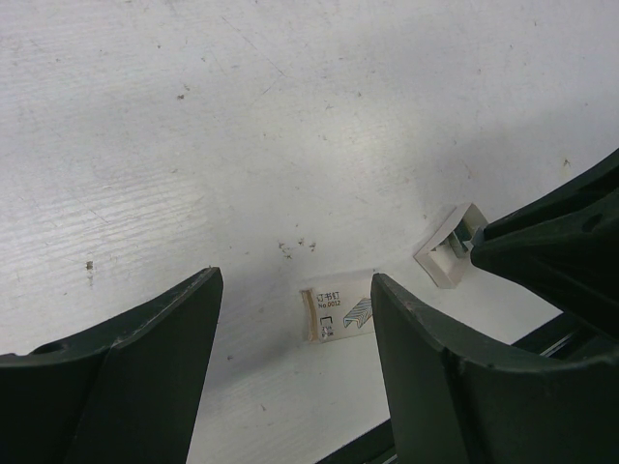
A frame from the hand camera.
In this picture, how far from the camera is the spot at [94, 242]? about 18.1cm
Does the camera see the spot at [173, 254] at a greater distance than the spot at [473, 151]? Write 1 for yes and 0 for no. 0
is the spot at [80, 402] more distant from the lens than the spot at [347, 116]
Write 1 for yes and 0 for no. 0
Depth check: is the spot at [481, 425] in front of the spot at [192, 180] from the camera's point of view? Write 1 for yes and 0 for no. 1
